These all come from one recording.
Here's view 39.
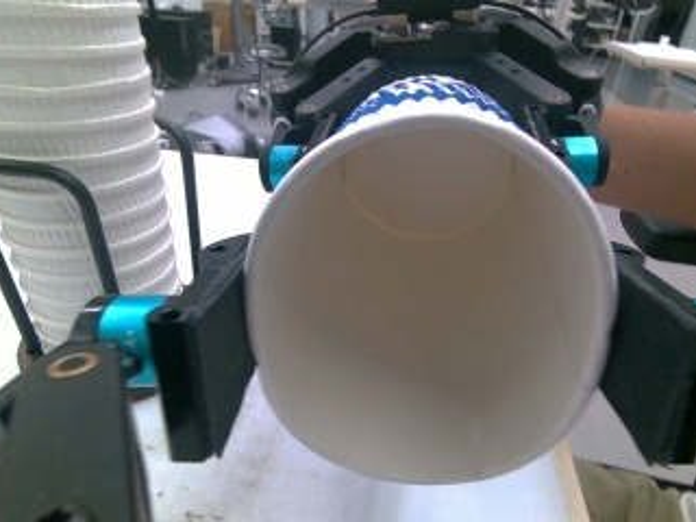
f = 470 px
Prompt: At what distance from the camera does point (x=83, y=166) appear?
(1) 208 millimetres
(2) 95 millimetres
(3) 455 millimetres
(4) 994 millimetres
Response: (1) 208 millimetres

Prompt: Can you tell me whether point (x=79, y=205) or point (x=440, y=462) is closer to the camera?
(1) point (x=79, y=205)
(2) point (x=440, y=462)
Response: (2) point (x=440, y=462)

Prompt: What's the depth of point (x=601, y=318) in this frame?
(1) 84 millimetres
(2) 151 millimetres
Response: (1) 84 millimetres

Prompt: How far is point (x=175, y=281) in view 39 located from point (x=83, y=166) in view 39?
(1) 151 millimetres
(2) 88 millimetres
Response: (2) 88 millimetres

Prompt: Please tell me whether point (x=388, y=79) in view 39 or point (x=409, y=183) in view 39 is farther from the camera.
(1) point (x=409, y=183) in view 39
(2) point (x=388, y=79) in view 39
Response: (2) point (x=388, y=79) in view 39

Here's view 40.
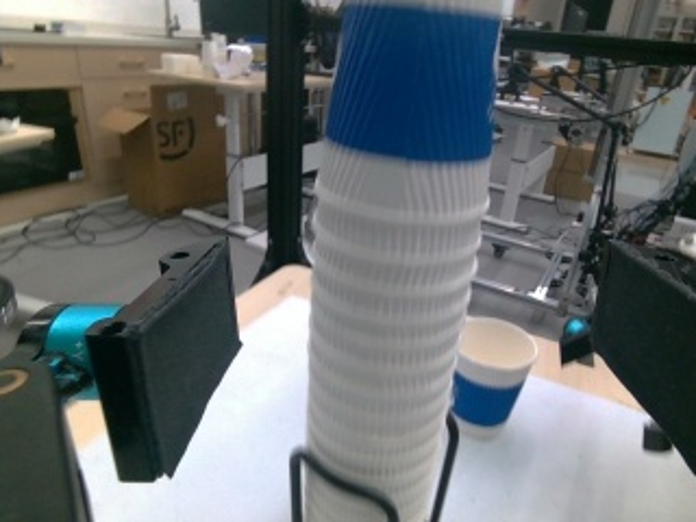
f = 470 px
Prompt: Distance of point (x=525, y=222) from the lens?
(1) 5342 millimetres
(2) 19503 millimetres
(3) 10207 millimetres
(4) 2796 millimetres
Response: (4) 2796 millimetres

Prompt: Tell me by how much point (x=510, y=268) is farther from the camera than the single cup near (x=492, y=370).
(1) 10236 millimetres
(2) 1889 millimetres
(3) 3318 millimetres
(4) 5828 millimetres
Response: (2) 1889 millimetres

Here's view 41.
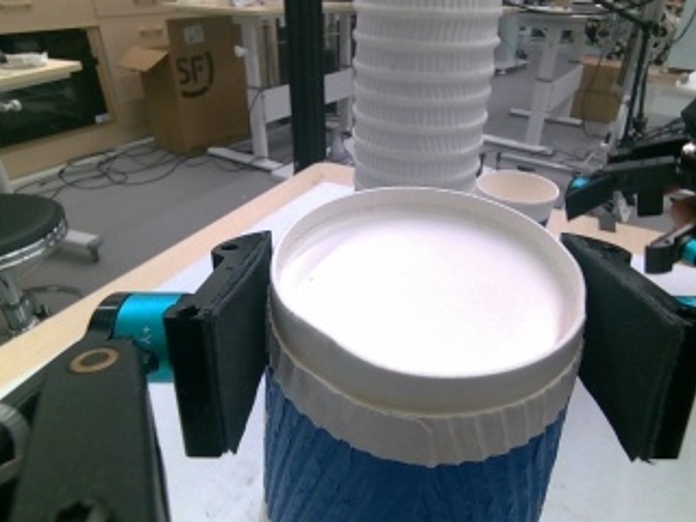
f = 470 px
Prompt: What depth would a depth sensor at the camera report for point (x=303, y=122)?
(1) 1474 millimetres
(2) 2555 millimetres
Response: (1) 1474 millimetres

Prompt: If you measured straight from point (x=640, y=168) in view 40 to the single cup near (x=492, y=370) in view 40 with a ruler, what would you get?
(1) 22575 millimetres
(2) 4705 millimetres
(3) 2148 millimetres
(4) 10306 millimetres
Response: (2) 4705 millimetres

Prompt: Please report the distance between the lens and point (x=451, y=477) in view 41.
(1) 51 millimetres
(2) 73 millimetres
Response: (2) 73 millimetres

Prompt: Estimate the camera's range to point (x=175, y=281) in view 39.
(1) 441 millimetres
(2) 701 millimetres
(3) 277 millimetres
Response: (3) 277 millimetres

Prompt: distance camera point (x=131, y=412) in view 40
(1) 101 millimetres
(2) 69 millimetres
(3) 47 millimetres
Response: (2) 69 millimetres

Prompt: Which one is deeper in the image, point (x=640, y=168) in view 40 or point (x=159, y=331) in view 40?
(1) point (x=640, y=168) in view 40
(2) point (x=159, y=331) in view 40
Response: (1) point (x=640, y=168) in view 40

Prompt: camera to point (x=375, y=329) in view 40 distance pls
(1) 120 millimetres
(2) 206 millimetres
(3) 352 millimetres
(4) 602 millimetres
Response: (2) 206 millimetres

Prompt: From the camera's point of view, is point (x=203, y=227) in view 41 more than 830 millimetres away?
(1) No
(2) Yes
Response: (2) Yes

